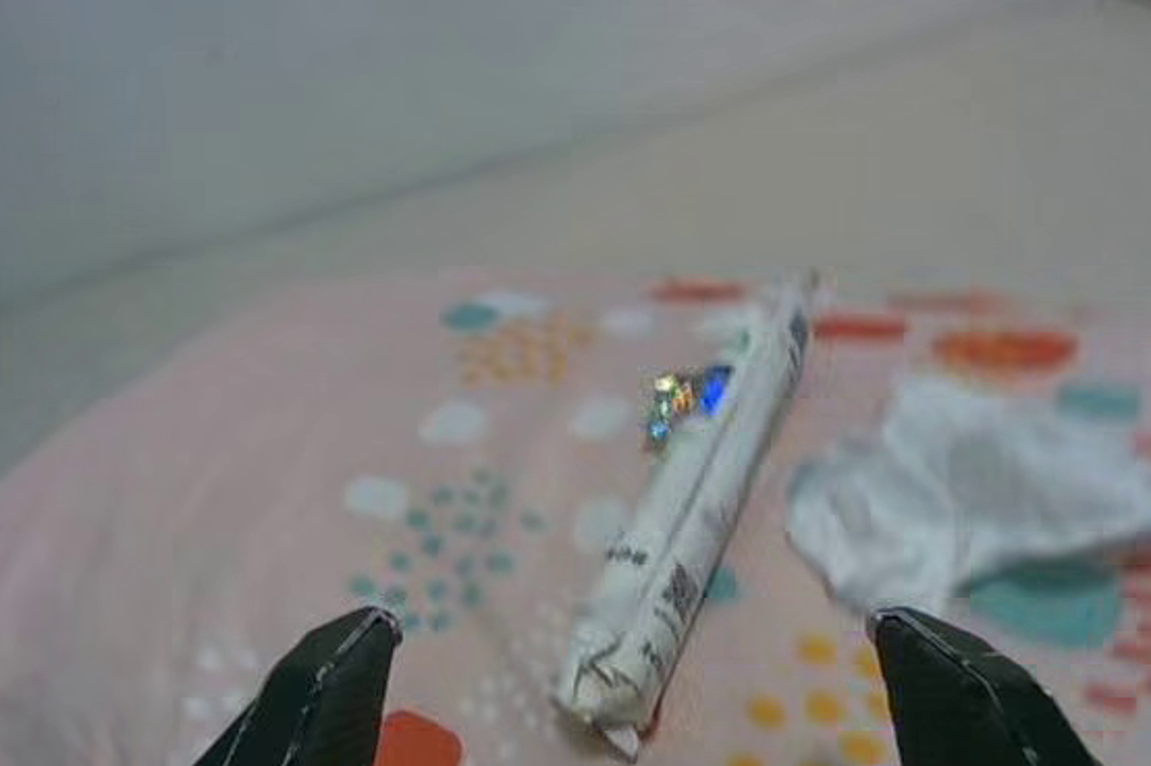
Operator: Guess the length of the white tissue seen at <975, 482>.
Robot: Approx. 8.2 cm.
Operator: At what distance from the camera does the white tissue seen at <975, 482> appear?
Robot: Approx. 18.9 cm.
